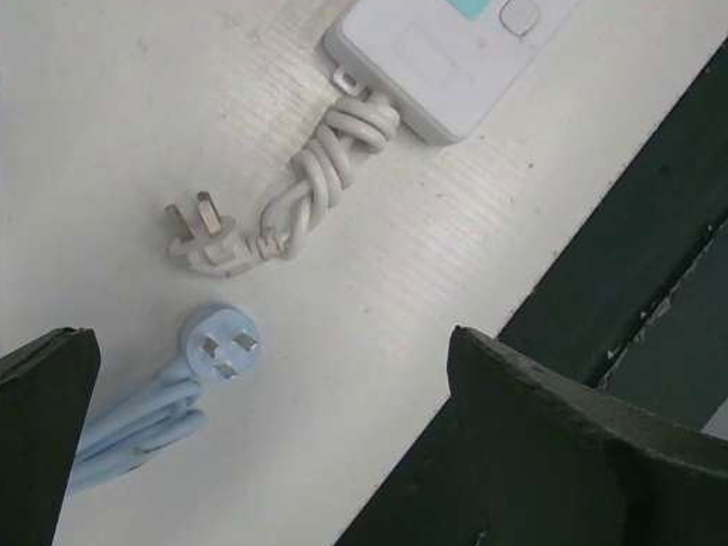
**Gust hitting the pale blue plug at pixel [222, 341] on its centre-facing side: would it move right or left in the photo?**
Left

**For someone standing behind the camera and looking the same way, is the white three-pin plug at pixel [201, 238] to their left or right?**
Left

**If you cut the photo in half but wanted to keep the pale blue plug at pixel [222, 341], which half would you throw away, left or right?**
Right

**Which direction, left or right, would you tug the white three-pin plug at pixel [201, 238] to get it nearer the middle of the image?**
Right

